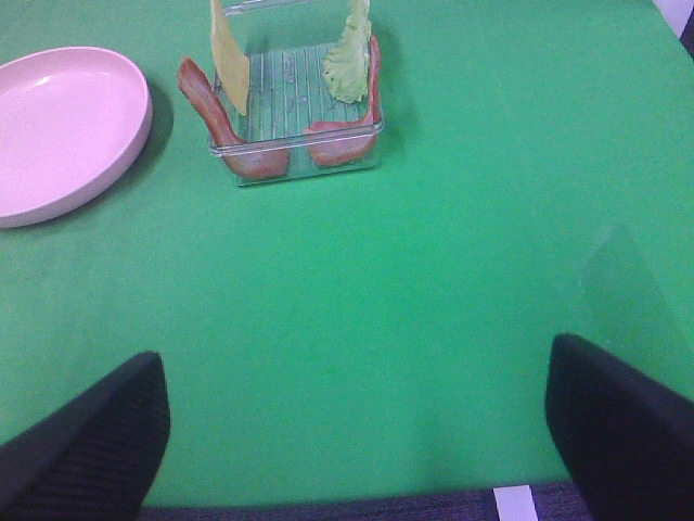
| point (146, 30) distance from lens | 57.8 centimetres |
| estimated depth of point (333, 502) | 30.4 centimetres |
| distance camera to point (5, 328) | 39.0 centimetres |
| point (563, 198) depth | 39.7 centimetres |
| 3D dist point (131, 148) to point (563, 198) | 34.1 centimetres |
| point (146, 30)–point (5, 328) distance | 34.2 centimetres |
